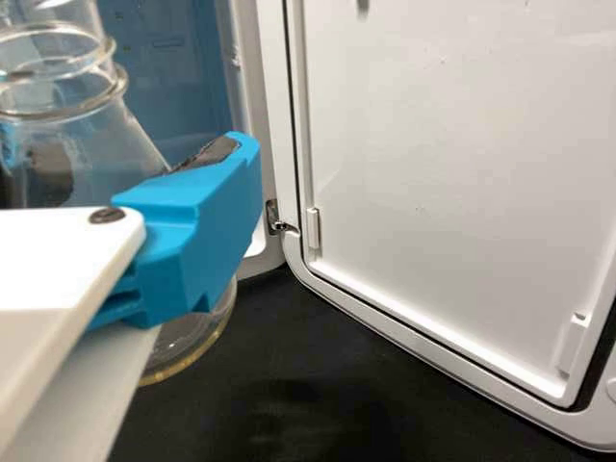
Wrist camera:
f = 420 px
- Which of point (529, 133) or point (486, 399) is the shorter distance from the camera?
- Point (529, 133).
- What is the depth value of point (438, 419)?
- 25.8 cm.
- Is point (607, 45) or is point (551, 346) the farther one from the camera?
- Point (551, 346).
- Work out how far point (438, 419) is from point (551, 346).
- 8.2 cm.
